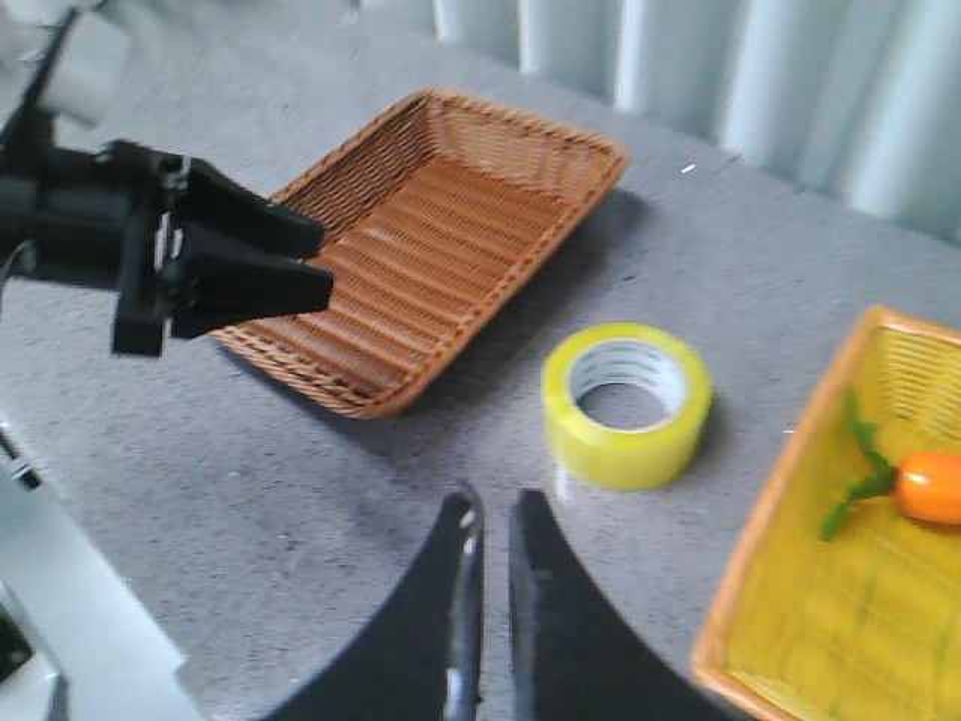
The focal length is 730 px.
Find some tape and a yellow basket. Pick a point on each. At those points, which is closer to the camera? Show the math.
Tape: pixel (632, 353), depth ≈ 53.0 cm
Yellow basket: pixel (838, 630), depth ≈ 41.1 cm
Comparison: 41.1 < 53.0
Closer to the camera: yellow basket
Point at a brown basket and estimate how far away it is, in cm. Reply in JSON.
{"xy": [445, 203], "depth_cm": 69.9}
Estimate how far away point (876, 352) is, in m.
0.486
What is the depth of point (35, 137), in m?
0.318
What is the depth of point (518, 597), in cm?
8.6
